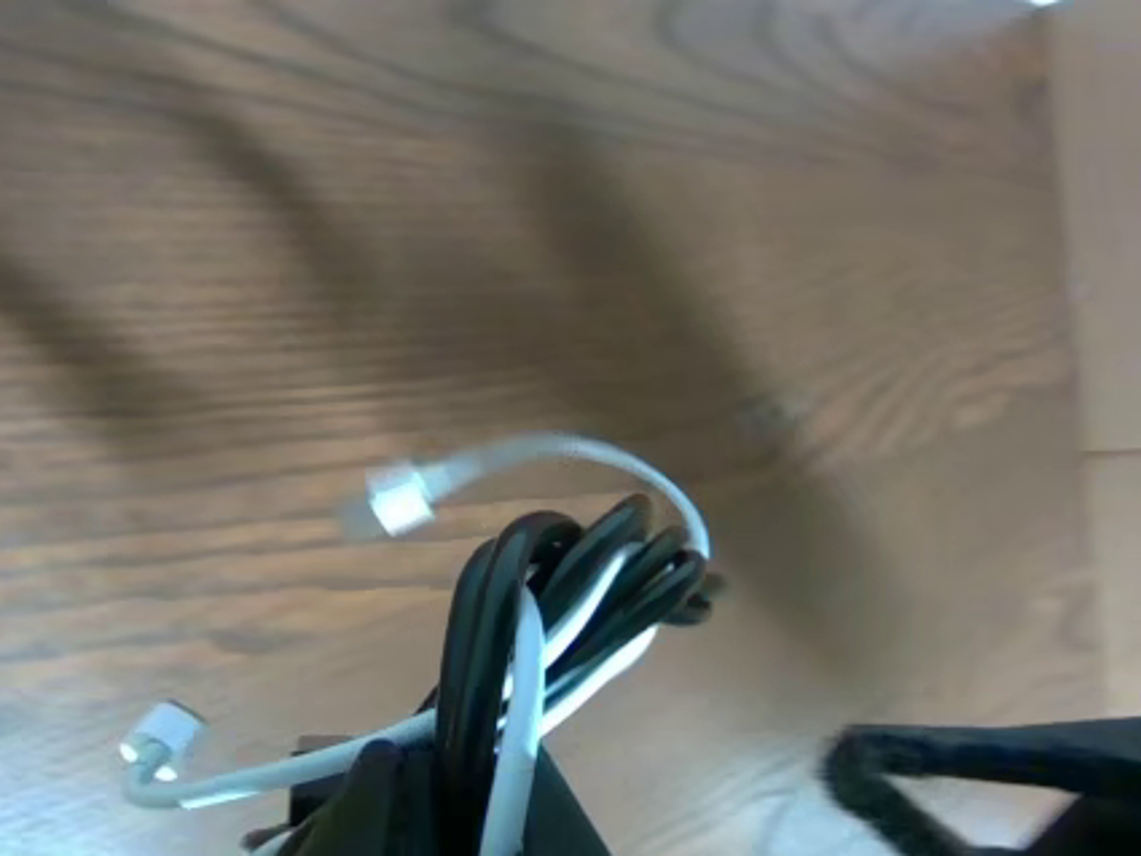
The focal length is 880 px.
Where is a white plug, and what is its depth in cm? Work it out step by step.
Position in the image: (157, 747)
Opposite edges: (144, 766), (179, 706)
Size in pixels = sqrt((179 - 144)^2 + (766 - 706)^2) = 69 px
Actual size ≈ 2.1 cm
Distance from the camera = focal length * actual size / size in pixels = 880 * 2.1 / 69 = 26.8 cm
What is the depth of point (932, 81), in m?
0.649
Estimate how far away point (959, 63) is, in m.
0.679
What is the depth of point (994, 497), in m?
0.692
